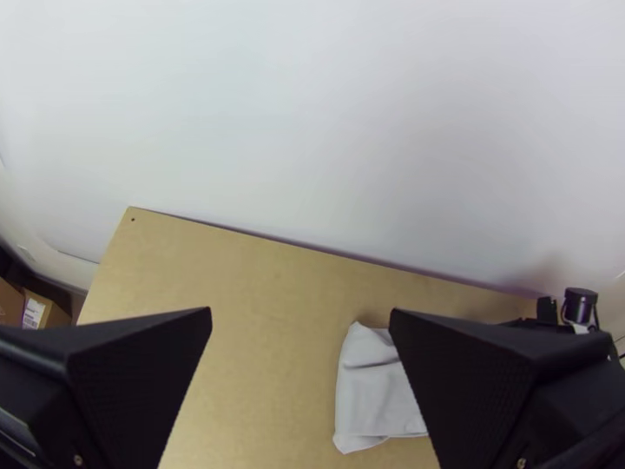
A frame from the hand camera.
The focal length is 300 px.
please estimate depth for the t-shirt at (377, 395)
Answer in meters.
0.417 meters.
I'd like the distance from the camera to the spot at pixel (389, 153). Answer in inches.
Estimated at 15.0 inches.
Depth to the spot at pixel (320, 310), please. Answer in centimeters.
That's 48.9 centimeters.
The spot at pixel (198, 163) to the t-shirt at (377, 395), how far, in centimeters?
roughly 44.8 centimeters
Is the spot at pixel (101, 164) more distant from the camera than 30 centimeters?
Yes
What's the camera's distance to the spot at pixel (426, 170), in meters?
Depth: 0.399 meters.
